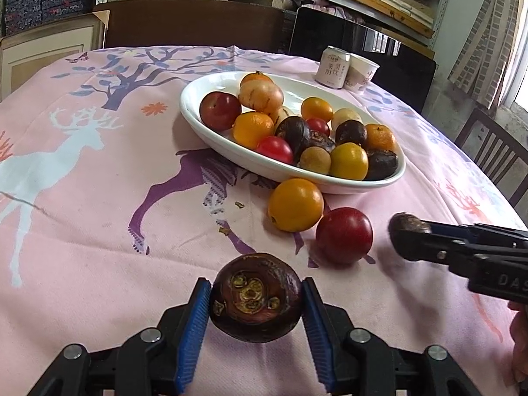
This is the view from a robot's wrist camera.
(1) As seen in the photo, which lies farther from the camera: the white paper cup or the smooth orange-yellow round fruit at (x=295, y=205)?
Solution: The white paper cup
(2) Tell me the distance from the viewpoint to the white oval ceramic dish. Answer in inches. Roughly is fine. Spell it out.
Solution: Thirteen inches
